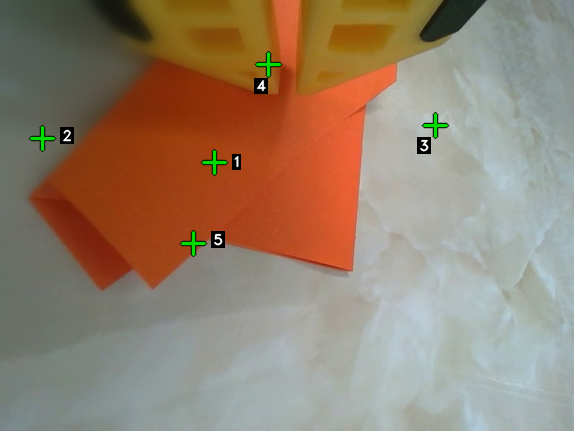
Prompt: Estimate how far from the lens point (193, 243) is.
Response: approx. 0.068 meters

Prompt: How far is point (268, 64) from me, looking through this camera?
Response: approx. 0.073 meters

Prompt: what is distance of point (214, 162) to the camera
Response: approx. 0.074 meters

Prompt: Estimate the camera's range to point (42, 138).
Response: approx. 0.064 meters

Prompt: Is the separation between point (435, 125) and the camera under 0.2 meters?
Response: yes

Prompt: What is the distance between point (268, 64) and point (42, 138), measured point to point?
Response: approx. 0.045 meters

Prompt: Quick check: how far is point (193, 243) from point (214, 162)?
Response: approx. 0.018 meters

